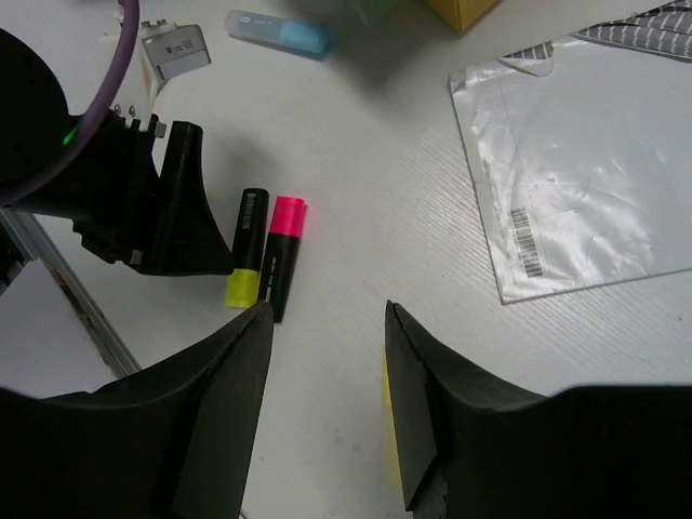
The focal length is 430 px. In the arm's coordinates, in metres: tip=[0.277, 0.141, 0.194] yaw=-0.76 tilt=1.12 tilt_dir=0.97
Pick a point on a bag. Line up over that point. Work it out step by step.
Bag: pixel (573, 184)
Where the gripper would land: (414, 336)
Gap right in the image ≈ 0.117 m
Gap up in the image ≈ 0.103 m
Image right, in the arm's axes = (cos(yaw), sin(yaw)) = (cos(-0.76), sin(-0.76)) = (0.725, -0.689)
Image up, in the arm's axes = (-sin(yaw), cos(yaw)) = (0.689, 0.725)
Move = gap right × image right + gap up × image up = 0.117 × (0.725, -0.689) + 0.103 × (0.689, 0.725) = (0.156, -0.006) m
Goal = tip + move = (0.277, 0.141) + (0.156, -0.006) = (0.433, 0.135) m
Length of the move = √(0.156² + (-0.006)²) = 0.156 m
Lined up before the move (within 0.02 m)? 0.156 ≥ 0.02, so no
